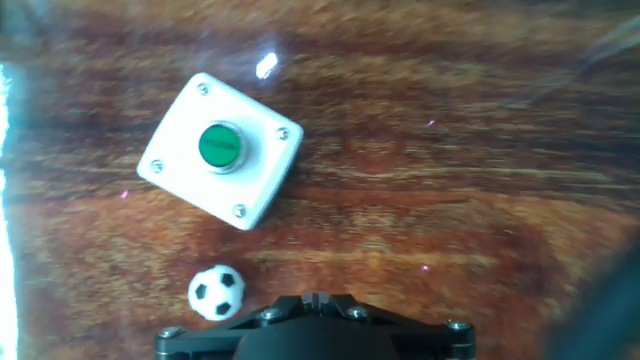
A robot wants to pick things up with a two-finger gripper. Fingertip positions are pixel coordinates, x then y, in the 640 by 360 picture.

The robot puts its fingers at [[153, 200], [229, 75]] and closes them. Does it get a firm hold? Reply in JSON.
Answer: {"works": true}

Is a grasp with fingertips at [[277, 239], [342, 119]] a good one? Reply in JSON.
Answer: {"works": false, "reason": "misses"}

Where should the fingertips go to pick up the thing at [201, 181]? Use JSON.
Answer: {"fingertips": [[182, 214], [270, 98]]}

